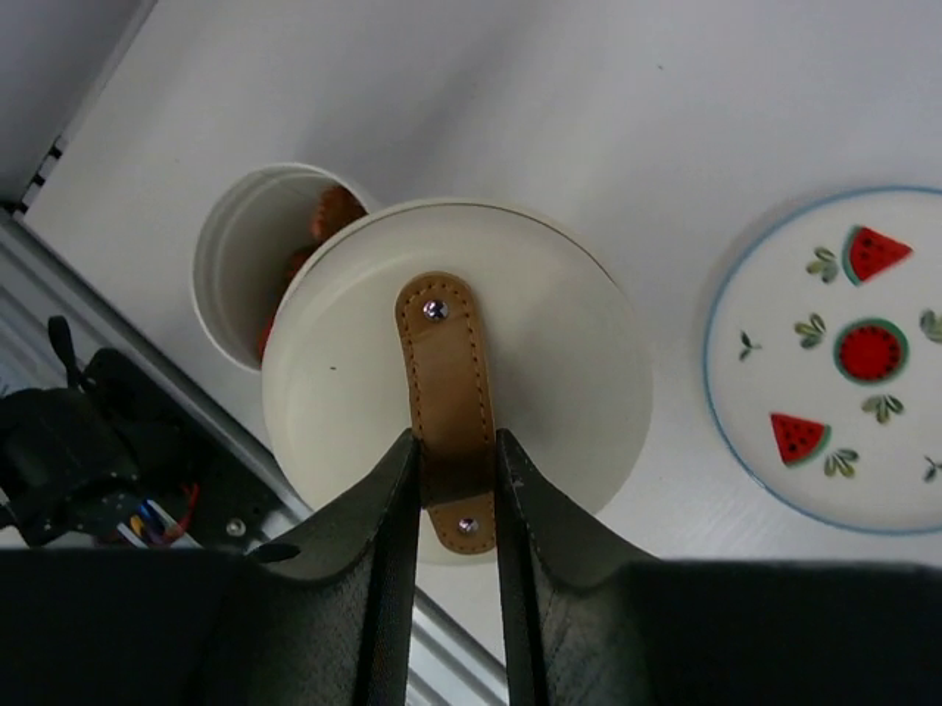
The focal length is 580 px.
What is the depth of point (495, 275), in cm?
14.3
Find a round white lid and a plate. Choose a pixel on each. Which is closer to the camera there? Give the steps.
Round white lid: pixel (560, 353), depth: about 15.1 cm
Plate: pixel (839, 359), depth: about 35.2 cm
Comparison: 15.1 < 35.2
Answer: round white lid
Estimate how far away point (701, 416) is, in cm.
37.5
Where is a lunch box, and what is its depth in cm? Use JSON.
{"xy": [243, 256], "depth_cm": 30.9}
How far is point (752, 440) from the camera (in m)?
0.36
